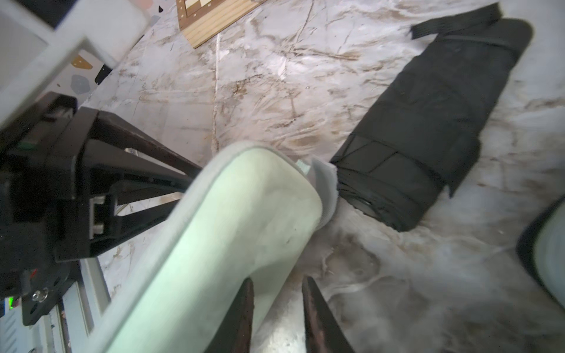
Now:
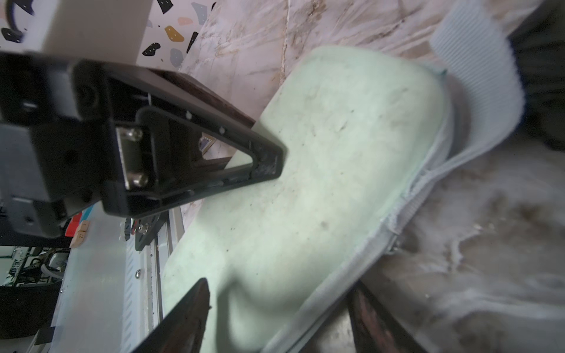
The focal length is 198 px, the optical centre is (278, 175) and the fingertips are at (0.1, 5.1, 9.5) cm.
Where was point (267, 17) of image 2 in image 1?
[197, 81]
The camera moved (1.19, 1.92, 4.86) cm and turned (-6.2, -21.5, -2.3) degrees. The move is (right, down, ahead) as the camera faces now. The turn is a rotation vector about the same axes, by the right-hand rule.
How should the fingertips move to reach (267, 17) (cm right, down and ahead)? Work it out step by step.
Match in image 1: (197, 81)
Lens distortion: small, but non-square pixels can throw off triangulation
Depth ≈ 23.9 cm
Right of the camera ≈ -1.3 cm
Down from the camera ≈ -17.7 cm
Offset = (right, down, depth) - fingertips = (-1.3, -17.7, 23.9) - (0.1, 5.1, 9.5) = (-1.4, -22.8, 14.4) cm
Would the fingertips close on that exact spot? no
